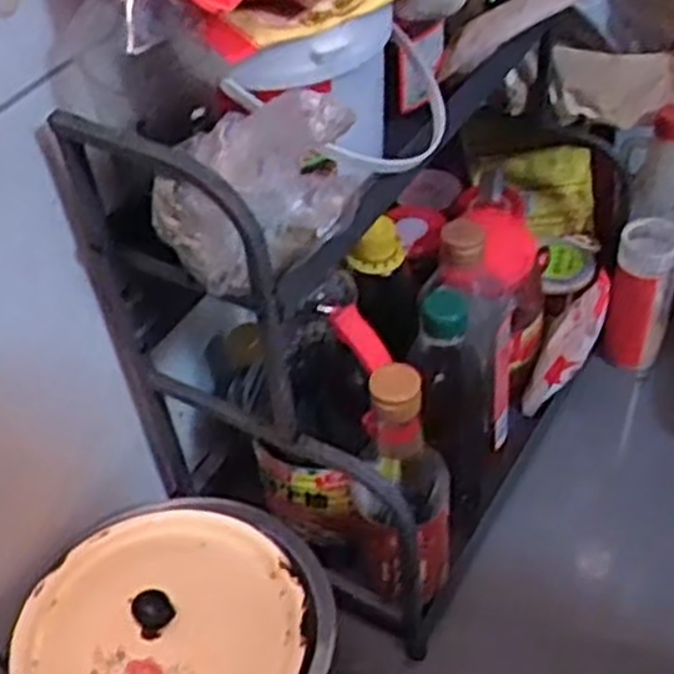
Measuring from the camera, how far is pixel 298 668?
57.7 cm

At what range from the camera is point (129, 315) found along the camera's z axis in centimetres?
60.4

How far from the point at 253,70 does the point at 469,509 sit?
42.0cm

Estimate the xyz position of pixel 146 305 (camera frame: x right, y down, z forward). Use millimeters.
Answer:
(-120, -20, 597)

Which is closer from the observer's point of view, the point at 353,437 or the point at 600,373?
the point at 353,437

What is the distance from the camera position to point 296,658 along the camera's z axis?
58.3cm

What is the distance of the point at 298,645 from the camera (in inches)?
23.16

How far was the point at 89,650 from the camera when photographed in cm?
58.5

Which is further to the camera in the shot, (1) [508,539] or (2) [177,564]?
(1) [508,539]

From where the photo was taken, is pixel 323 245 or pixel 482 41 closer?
pixel 323 245

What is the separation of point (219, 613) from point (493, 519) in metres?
0.28

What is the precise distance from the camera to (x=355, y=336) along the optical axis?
23.44 inches

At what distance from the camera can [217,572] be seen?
63.2 cm

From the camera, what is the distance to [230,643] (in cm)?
58.8

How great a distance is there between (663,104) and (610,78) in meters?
0.06

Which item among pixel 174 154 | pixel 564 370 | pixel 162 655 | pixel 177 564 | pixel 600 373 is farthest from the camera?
pixel 600 373

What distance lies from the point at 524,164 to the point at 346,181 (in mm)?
379

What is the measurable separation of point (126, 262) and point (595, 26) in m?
0.42

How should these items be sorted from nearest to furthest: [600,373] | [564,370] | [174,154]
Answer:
[174,154]
[564,370]
[600,373]

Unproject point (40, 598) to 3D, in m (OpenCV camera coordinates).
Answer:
(-0.196, 0.173, 0.621)

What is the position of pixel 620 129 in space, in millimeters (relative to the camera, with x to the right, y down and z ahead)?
(242, -177, 804)

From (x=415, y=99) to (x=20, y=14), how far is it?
0.28m

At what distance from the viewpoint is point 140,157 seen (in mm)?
478
